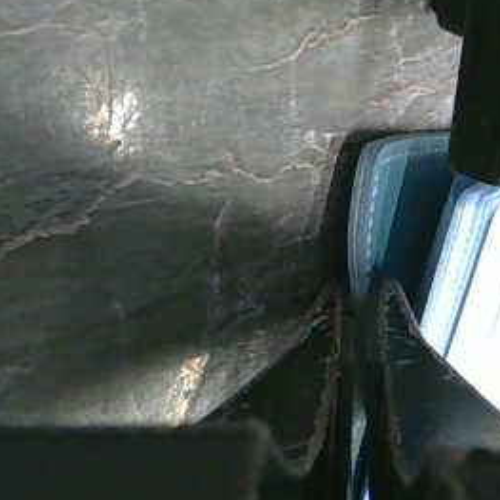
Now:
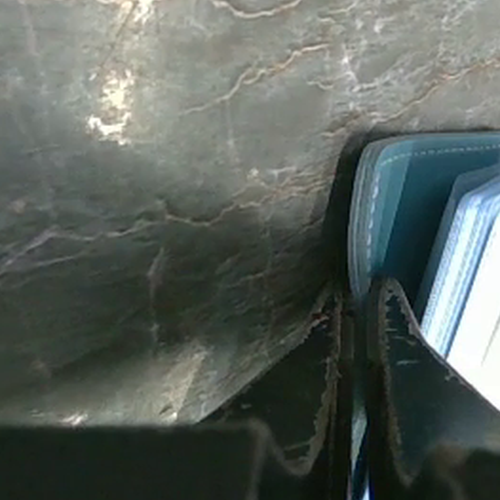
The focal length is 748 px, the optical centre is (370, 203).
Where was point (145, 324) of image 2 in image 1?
[208, 275]
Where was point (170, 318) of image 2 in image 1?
[230, 271]
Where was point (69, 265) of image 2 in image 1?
[150, 208]
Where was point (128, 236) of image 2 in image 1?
[201, 185]
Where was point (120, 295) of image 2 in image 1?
[190, 243]
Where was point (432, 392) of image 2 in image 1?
on the gripper
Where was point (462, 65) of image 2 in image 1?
hidden
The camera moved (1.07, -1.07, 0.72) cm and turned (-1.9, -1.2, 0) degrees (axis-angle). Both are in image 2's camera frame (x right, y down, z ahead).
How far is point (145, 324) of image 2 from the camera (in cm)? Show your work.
Same point in image 1: (208, 275)
Lens distortion: small
With the camera's turn undone = (208, 275) rotated by (1.9, 1.2, 0) degrees = (225, 250)
Disparity in x = 225 − 145 = 80 px
Pixels from centre = 225 − 370 = -145 px
Depth = (focal length × move right − pixels from centre × move ahead) ÷ disparity = (748 × 1.07 − (-145) × 0.72) ÷ 80 = (800.36 − (-104.4)) ÷ 80 = 904.76 ÷ 80 = 11.3 cm
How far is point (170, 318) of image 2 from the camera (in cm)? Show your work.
Same point in image 1: (230, 271)
Lens distortion: small
With the camera's turn undone = (230, 271) rotated by (1.9, 1.2, 0) degrees = (246, 246)
Disparity in x = 246 − 170 = 76 px
Pixels from centre = 246 − 370 = -124 px
Depth = (focal length × move right − pixels from centre × move ahead) ÷ disparity = (748 × 1.07 − (-124) × 0.72) ÷ 76 = (800.36 − (-89.28)) ÷ 76 = 889.64 ÷ 76 = 11.7 cm
